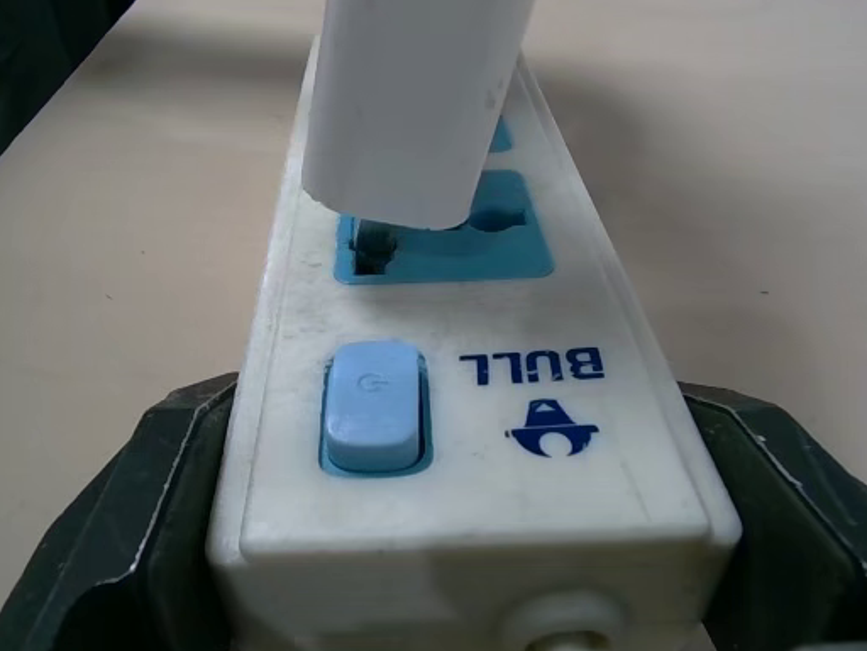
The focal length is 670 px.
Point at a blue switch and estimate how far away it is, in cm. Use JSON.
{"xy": [368, 407], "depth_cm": 7.3}
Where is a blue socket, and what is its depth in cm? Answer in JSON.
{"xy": [498, 248], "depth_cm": 9.5}
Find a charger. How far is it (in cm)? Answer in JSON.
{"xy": [419, 53], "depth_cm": 6.9}
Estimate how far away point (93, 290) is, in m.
0.152
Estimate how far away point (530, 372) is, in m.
0.078
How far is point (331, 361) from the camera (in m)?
0.079
